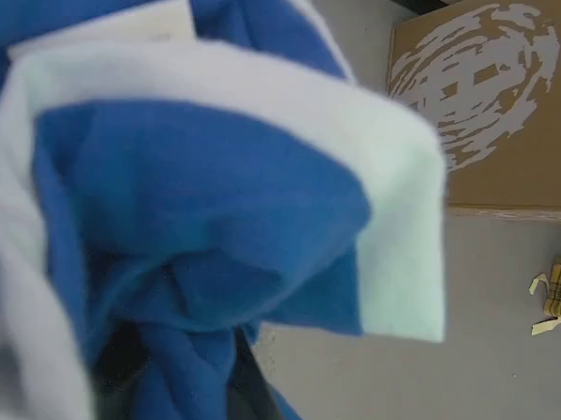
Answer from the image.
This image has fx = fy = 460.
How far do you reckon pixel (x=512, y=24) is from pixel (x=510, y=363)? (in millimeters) about 590 mm
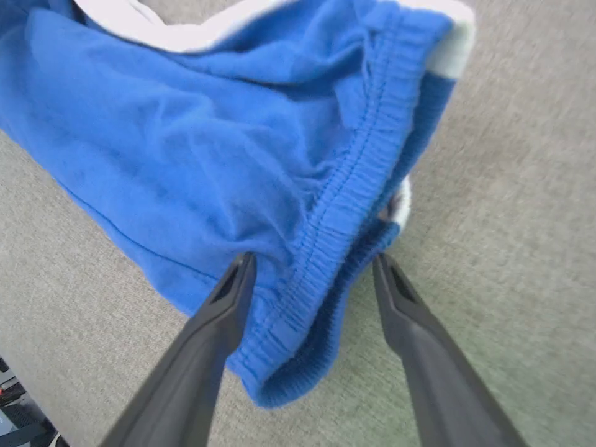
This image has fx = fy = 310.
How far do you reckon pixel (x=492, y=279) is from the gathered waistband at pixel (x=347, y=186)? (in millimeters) about 75 mm
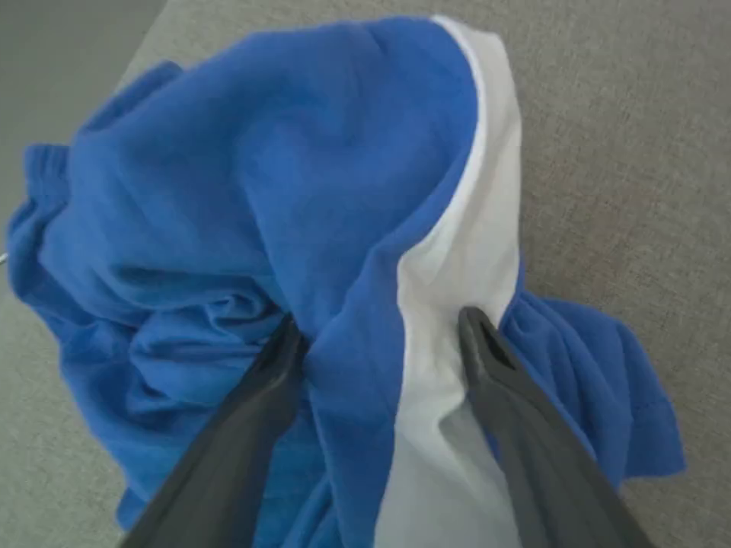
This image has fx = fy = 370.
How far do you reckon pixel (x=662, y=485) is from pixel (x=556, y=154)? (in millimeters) about 144 mm
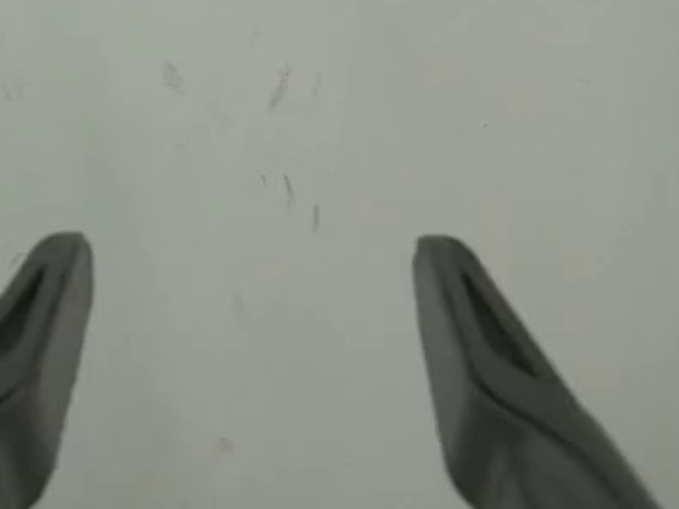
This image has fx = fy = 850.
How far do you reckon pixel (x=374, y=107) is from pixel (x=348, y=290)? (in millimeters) about 100 mm
